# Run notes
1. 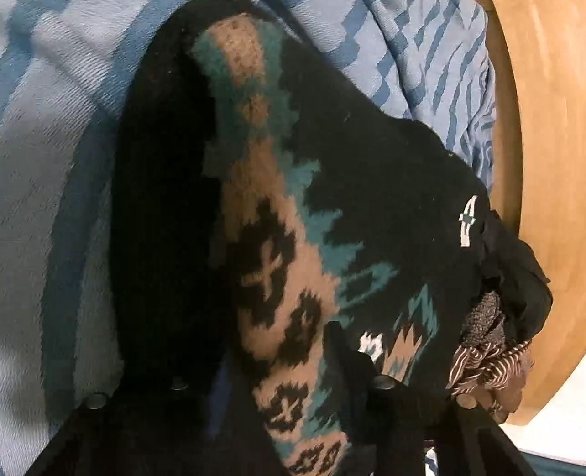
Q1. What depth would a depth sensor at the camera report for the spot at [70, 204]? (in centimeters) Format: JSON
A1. {"estimate_cm": 6.3}

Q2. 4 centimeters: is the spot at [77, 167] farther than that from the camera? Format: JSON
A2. {"estimate": true}

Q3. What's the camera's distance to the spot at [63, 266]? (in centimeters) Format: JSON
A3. {"estimate_cm": 6.4}

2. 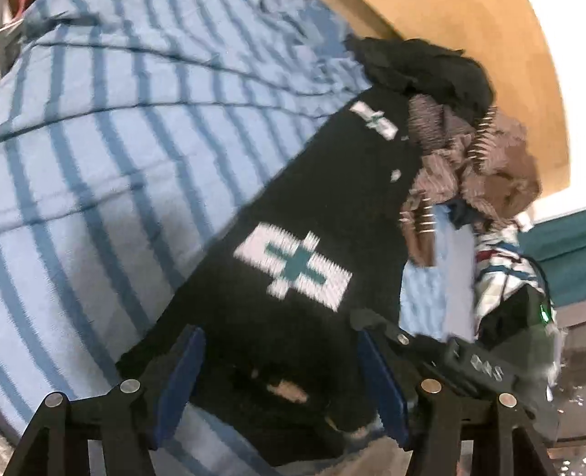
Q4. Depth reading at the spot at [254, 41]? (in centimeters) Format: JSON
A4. {"estimate_cm": 29.8}

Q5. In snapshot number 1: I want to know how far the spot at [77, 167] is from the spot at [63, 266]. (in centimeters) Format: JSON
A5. {"estimate_cm": 3.0}

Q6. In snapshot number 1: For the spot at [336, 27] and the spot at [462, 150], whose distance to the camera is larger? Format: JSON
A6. {"estimate": "spot at [462, 150]"}

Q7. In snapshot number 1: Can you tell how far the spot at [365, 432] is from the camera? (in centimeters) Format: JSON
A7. {"estimate_cm": 6.6}

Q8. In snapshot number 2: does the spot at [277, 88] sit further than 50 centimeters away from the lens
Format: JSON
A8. {"estimate": false}

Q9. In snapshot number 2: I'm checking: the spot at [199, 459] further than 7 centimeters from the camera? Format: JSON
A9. {"estimate": true}

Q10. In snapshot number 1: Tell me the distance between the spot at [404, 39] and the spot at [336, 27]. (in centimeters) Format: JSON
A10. {"estimate_cm": 8.0}

